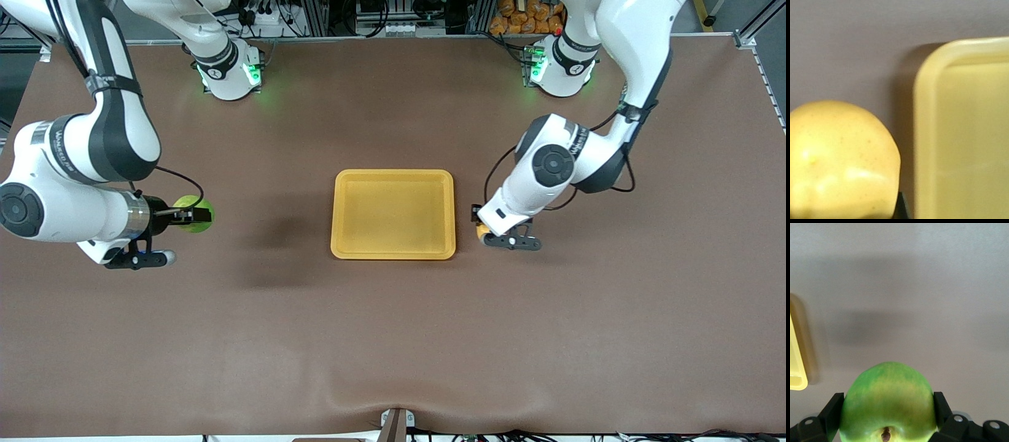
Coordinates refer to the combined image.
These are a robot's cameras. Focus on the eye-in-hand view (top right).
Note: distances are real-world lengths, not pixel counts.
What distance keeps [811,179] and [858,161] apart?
0.020m

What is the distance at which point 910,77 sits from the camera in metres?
0.246

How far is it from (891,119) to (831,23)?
8.6 cm

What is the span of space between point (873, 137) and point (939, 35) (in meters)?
0.132

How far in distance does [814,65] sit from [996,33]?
0.141 m

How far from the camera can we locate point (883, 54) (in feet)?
0.775

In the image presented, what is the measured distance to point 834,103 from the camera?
0.470 feet

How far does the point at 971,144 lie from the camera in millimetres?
270

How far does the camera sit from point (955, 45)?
229 mm

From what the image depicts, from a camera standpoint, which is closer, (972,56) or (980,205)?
(972,56)

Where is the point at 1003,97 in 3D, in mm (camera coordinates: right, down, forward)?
(82, -10, 266)

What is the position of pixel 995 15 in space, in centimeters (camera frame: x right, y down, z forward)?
(7.1, -7.1, 24.8)

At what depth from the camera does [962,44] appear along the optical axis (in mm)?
229

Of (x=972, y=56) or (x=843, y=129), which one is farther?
(x=972, y=56)

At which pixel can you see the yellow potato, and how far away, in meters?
(835,189), 0.127 meters

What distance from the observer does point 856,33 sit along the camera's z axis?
228 millimetres

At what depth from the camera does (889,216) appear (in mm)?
139

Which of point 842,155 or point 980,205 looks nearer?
point 842,155
